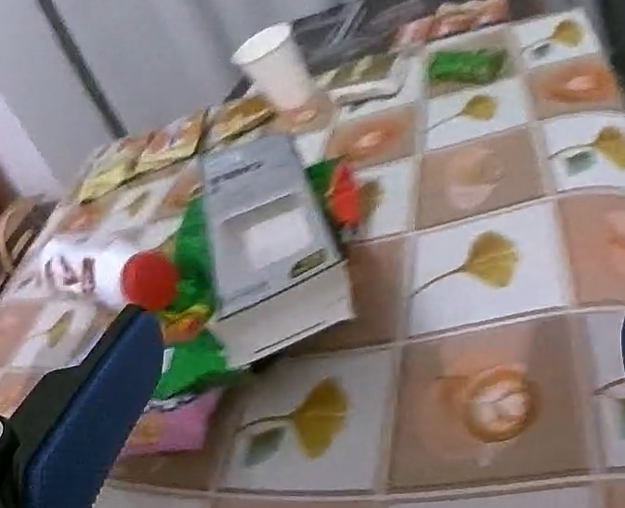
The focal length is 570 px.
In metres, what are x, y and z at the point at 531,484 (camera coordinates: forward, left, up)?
(0.224, -0.091, -0.104)

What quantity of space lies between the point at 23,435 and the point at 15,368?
49.6 centimetres

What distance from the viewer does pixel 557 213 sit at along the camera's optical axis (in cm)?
33.6

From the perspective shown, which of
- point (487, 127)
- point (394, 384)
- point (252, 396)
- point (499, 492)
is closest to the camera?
point (499, 492)

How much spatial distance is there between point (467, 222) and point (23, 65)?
4.387ft

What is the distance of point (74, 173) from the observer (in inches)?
56.42

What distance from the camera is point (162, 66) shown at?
140.5 cm

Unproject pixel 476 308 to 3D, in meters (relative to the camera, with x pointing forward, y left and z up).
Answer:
(0.315, -0.092, -0.033)

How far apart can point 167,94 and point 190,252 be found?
1152mm

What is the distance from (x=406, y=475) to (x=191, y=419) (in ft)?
0.398

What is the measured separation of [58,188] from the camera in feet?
4.571

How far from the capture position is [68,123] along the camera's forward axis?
142.9 centimetres

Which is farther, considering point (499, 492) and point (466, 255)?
point (466, 255)

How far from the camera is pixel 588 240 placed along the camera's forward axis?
1.018 ft

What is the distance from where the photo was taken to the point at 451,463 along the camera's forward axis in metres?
0.252

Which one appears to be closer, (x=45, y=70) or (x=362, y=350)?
(x=362, y=350)

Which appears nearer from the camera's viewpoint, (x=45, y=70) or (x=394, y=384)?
(x=394, y=384)

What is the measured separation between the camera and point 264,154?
1.411ft

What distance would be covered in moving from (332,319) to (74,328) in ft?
0.992

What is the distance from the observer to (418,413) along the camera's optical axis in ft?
0.929

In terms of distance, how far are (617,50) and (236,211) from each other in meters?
1.131

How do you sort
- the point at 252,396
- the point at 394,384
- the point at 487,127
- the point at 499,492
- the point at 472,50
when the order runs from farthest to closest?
the point at 472,50 > the point at 487,127 > the point at 252,396 > the point at 394,384 > the point at 499,492

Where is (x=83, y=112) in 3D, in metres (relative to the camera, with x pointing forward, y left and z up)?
(1.487, 0.655, 0.368)
